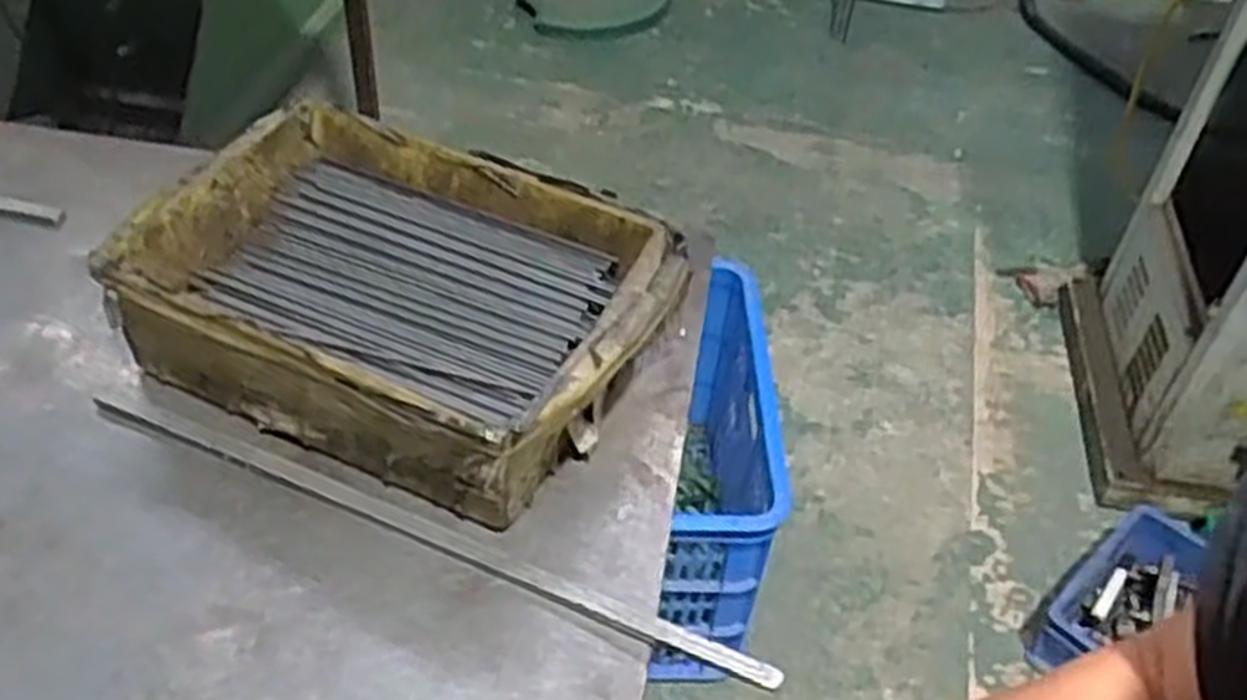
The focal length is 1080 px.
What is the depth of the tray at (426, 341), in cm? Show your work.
Edges: (119, 227), (598, 432)
True size ≈ 27.3 cm
Size in pixels = √((598 − 119)² + (432 − 227)²) = 521 px
Distance = focal length × true size / size in pixels = 1080 × 27.3 / 521 = 56.6 cm
